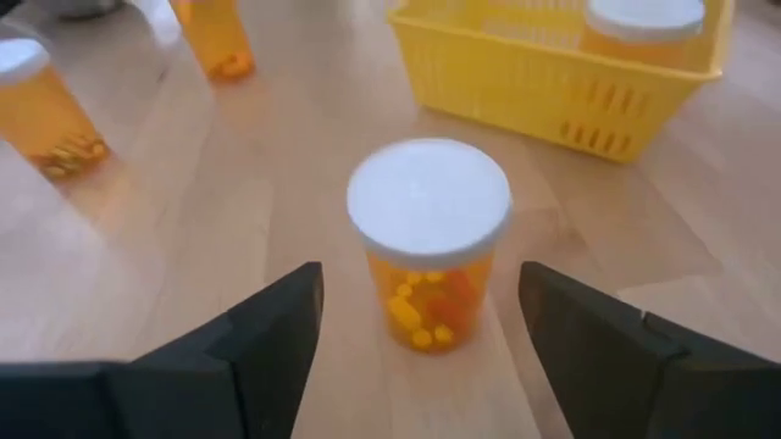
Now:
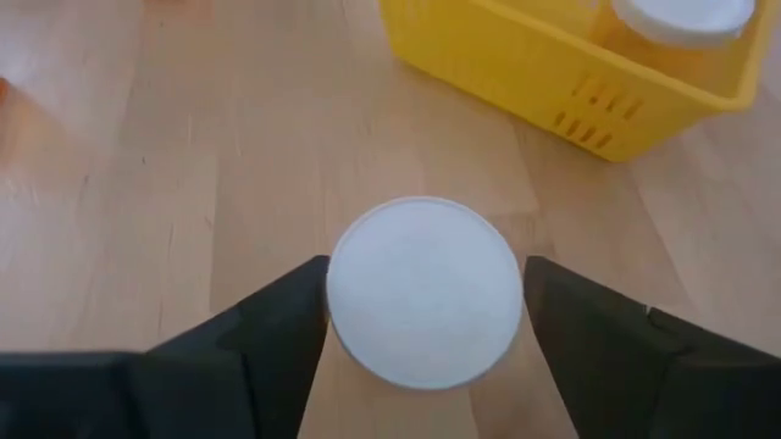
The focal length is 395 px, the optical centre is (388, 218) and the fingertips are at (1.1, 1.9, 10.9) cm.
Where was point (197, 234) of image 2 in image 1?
[254, 240]
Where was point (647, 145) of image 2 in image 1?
[648, 136]
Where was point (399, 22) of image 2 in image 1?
[419, 71]
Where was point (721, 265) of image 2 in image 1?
[748, 235]
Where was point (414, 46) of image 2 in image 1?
[433, 91]
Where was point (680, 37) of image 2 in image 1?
[649, 33]
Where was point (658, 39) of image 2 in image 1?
[632, 39]
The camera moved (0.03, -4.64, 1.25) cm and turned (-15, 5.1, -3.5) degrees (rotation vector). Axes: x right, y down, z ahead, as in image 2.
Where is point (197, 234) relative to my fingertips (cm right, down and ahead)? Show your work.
Same point in image 1: (254, 240)
Lens distortion: small
Corrected for the turn = (254, 240) rotated by (15, -5.1, 3.5) degrees = (212, 124)
Shift in y = 124 - 234 = -110 px
Pixels from centre = 124 - 218 = -94 px
Depth = (focal length × move down - pixels from centre × move ahead) / shift = (395 × (-4.64) - (-94) × 1.25) / (-110) = (-1832.8 - (-117.5)) / (-110) = -1715.3 / (-110) = 15.6 cm
Right of the camera = (x - centre x) × depth / focal length = (197 - 388) × 15.6 / 395 = -7.5 cm
Down from the camera = (y - centre y) × depth / focal length = (234 - 218) × 15.6 / 395 = 0.6 cm
Offset = (right, down, depth) - fingertips = (-7.5, 0.6, 15.6) - (1.1, 1.9, 10.9) = (-8.6, -1.3, 4.7) cm
Would closing now pinch that exact spot? no
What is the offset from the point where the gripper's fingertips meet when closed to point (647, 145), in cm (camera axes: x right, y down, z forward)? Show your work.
Same point in image 1: (648, 136)
Lens distortion: small
Corrected for the turn = (648, 136) rotated by (15, -5.1, 3.5) degrees = (628, 44)
Shift in y = 44 - 145 = -101 px
Pixels from centre = 44 - 218 = -174 px
Depth = (focal length × move down - pixels from centre × move ahead) / shift = (395 × (-4.64) - (-174) × 1.25) / (-101) = (-1832.8 - (-217.5)) / (-101) = -1615.3 / (-101) = 16.0 cm
Right of the camera ≈ 10.7 cm
Down from the camera ≈ -3.0 cm
Offset = (right, down, depth) - fingertips = (10.7, -3.0, 16.0) - (1.1, 1.9, 10.9) = (9.6, -4.9, 5.1) cm
Would closing now pinch that exact spot? no
